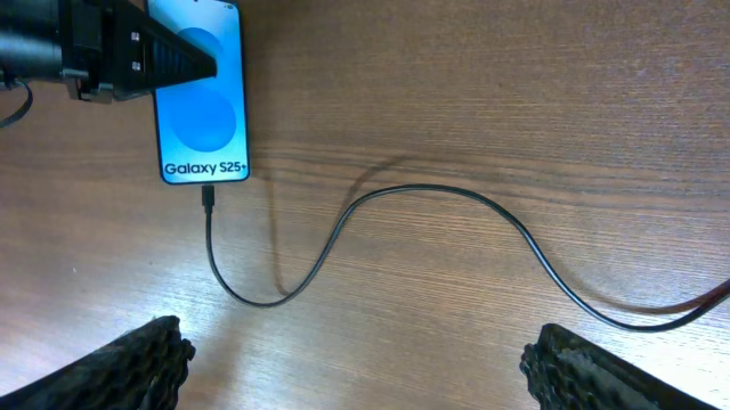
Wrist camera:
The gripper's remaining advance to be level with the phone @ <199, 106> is 10.0 inches.
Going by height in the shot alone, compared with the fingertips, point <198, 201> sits higher.
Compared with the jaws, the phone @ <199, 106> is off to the left.
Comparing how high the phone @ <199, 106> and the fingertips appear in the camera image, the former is higher.
